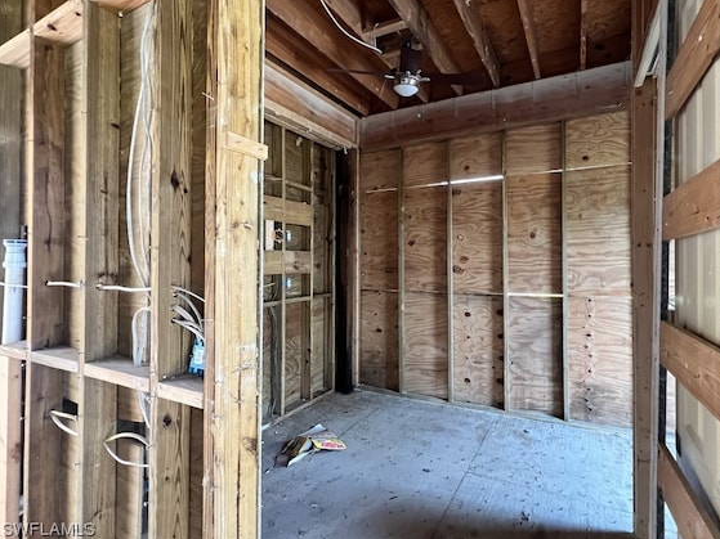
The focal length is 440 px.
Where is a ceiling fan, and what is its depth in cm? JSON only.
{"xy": [415, 73], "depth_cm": 292.8}
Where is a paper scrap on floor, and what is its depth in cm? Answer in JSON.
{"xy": [309, 444], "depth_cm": 299.8}
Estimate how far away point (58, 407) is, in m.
1.77
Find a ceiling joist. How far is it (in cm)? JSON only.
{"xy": [325, 36], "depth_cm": 299.6}
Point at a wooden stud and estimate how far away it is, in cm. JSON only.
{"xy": [645, 310], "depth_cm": 207.0}
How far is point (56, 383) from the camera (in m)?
1.77
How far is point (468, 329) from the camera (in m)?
3.81
